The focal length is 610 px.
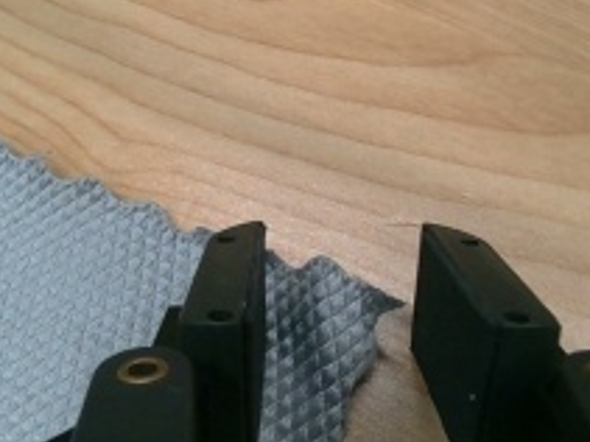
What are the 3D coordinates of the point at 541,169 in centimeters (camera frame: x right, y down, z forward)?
(5.1, -1.1, 12.7)

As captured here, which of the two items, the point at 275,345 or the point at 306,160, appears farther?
the point at 306,160

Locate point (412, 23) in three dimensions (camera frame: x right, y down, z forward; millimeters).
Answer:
(29, -49, 153)

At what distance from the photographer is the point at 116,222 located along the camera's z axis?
0.127m

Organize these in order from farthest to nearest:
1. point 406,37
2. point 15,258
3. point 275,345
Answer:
point 406,37
point 15,258
point 275,345

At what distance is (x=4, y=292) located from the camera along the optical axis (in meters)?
0.121

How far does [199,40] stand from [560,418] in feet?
0.409

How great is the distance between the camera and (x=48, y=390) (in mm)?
109

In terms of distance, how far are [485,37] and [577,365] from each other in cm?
10.1

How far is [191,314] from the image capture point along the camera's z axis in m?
0.073

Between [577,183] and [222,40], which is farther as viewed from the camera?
[222,40]

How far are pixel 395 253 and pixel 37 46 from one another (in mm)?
108

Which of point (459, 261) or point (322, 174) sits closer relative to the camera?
point (459, 261)

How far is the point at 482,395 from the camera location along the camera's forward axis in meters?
0.072

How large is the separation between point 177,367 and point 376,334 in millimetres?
53

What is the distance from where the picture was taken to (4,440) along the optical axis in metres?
0.105

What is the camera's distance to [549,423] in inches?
2.66

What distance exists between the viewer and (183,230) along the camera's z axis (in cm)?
12.5

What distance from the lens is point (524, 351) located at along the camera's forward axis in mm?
70

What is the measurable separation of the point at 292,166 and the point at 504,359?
2.89 inches

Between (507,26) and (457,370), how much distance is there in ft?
0.336

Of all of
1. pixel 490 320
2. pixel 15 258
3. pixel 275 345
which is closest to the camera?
pixel 490 320

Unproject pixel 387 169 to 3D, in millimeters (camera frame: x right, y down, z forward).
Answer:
(20, -11, 130)
